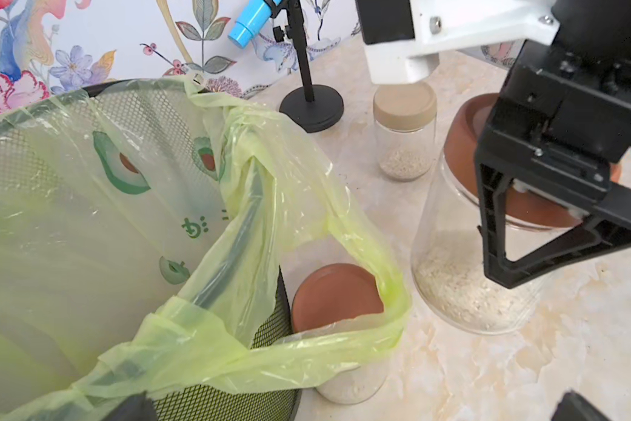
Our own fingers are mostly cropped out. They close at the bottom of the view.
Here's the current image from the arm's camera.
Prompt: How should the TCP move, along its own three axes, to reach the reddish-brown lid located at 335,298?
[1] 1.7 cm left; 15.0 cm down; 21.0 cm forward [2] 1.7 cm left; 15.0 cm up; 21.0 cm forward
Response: [1]

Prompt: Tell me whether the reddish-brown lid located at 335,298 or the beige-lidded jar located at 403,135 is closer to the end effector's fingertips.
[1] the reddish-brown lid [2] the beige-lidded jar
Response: [1]

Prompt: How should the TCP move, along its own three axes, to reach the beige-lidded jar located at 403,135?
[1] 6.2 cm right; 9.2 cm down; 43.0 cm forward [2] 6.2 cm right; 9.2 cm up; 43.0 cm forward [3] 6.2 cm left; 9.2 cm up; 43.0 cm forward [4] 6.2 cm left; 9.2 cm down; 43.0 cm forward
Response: [1]

